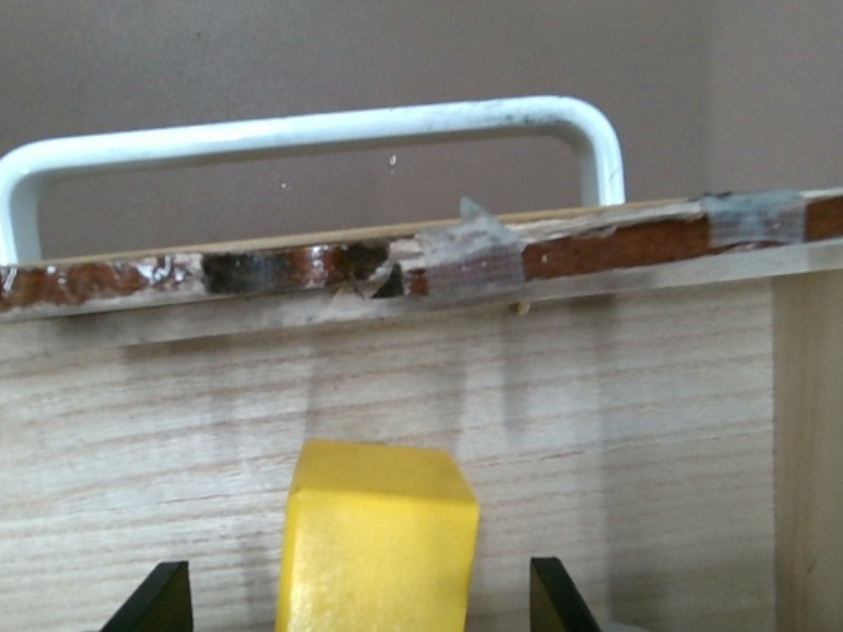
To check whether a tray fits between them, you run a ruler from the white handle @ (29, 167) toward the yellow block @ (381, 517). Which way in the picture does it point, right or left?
right
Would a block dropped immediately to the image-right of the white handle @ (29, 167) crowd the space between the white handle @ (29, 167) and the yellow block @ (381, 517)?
yes
